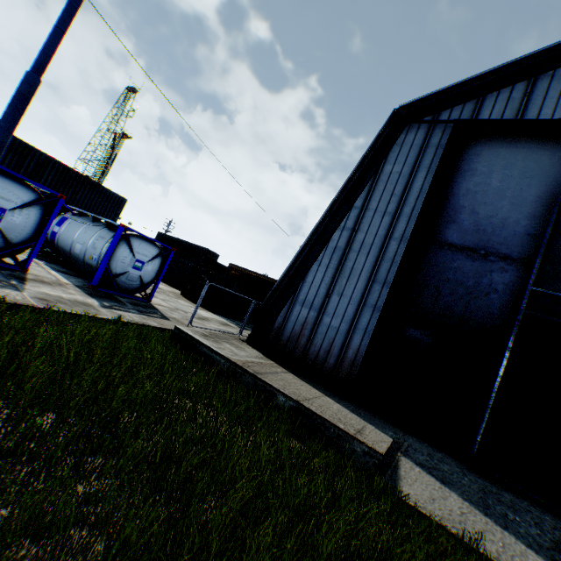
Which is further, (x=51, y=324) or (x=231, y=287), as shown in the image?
(x=231, y=287)

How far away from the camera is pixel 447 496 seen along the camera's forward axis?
5617 mm

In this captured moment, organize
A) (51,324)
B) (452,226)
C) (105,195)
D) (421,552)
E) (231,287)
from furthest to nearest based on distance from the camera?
(105,195)
(231,287)
(452,226)
(51,324)
(421,552)

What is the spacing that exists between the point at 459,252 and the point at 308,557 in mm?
9570

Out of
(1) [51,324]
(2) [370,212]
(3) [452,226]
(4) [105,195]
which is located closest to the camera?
(1) [51,324]

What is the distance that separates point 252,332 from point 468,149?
420 inches

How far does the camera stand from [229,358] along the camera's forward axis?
25.6ft

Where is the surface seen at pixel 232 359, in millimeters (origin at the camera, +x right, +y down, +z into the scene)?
(-1337, 2221, 7852)

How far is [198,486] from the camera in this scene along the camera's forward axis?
3.12 metres

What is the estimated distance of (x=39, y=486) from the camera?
258 centimetres

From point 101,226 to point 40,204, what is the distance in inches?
145

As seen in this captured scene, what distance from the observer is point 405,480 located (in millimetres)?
5719

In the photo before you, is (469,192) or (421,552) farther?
(469,192)

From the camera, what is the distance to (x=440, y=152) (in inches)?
402

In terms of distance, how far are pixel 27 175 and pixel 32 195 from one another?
48.2 feet

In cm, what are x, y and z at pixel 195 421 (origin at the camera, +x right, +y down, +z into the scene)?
(-139, 231, 461)

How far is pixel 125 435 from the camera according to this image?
3803mm

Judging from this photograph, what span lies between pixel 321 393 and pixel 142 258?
10.1 metres

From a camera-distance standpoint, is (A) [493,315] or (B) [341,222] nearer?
(A) [493,315]

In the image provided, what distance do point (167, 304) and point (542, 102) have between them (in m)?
18.0

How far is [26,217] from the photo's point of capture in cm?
954

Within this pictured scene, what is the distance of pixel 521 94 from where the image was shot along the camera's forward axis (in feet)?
31.1

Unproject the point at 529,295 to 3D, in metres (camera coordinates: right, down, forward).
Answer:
(6.91, 0.43, 7.80)
